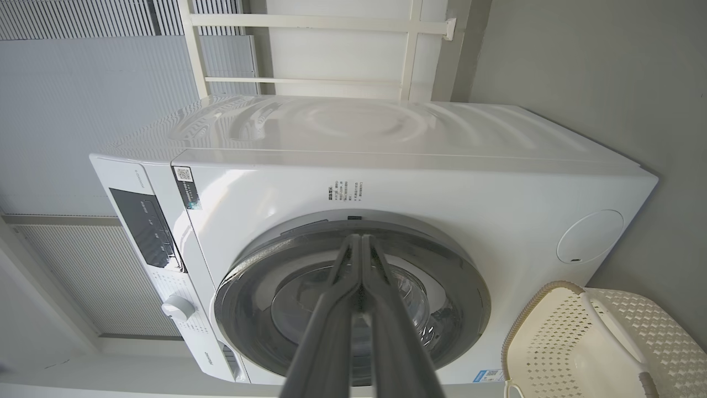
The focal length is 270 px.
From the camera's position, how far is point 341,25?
34.97 inches

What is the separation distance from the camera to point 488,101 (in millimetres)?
808

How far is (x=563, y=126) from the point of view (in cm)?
53.1

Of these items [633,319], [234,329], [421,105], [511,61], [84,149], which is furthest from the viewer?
[84,149]

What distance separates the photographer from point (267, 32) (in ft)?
3.056

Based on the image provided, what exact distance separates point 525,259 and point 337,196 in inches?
11.90

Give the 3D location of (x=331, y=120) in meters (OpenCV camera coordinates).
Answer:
(-0.041, -0.141, 0.488)

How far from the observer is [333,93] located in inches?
40.98

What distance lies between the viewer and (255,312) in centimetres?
43.5

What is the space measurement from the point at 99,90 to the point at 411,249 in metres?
1.385

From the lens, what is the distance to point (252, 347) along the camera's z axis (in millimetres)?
468

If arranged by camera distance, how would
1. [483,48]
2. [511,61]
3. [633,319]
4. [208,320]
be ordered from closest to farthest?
[633,319] → [208,320] → [511,61] → [483,48]

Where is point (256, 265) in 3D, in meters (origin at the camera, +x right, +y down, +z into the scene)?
(-0.132, 0.090, 0.364)

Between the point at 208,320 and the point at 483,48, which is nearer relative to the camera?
the point at 208,320

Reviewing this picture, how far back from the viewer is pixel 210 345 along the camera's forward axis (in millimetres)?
537

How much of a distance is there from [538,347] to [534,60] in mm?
619

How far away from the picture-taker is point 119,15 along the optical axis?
0.911 meters

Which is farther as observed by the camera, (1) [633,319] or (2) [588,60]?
(2) [588,60]

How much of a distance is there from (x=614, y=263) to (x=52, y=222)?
2.196 metres

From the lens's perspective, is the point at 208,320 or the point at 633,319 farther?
the point at 208,320

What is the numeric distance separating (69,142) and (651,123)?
1.857 meters

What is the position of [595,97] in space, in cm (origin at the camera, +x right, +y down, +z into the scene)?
(42.4, -17.8, 46.2)

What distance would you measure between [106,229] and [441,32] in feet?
5.906
